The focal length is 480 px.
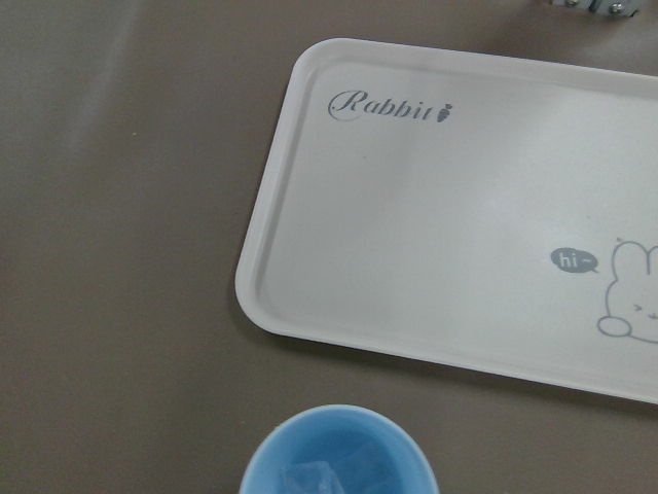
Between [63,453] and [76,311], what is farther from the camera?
[76,311]

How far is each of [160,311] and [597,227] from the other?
28.0 centimetres

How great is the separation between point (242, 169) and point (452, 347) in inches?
7.12

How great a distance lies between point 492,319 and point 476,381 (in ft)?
0.125

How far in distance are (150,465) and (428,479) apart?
0.530ft

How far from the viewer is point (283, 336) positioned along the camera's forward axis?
0.939 ft

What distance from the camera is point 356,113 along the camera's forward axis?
34.0 centimetres

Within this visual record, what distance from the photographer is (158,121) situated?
34.5cm

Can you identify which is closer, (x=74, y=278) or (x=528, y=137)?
(x=74, y=278)

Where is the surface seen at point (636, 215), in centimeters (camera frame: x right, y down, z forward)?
(19.7, -1.9, 30.5)

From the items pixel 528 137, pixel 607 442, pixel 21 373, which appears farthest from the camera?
pixel 528 137

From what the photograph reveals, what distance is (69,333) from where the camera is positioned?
29.2 cm

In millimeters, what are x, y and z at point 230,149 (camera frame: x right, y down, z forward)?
(-70, -67, 334)

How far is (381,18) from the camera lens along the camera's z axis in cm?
37.2

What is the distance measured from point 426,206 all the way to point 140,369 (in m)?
0.204

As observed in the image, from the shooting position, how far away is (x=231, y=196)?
12.64 inches

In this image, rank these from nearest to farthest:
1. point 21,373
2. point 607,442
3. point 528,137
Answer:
1. point 607,442
2. point 21,373
3. point 528,137

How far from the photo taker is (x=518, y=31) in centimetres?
36.2

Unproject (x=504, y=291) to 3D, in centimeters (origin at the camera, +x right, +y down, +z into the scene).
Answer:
(10.6, 2.8, 29.0)

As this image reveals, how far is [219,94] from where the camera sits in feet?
1.152

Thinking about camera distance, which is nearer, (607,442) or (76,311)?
(607,442)

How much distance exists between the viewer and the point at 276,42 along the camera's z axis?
36.7 cm
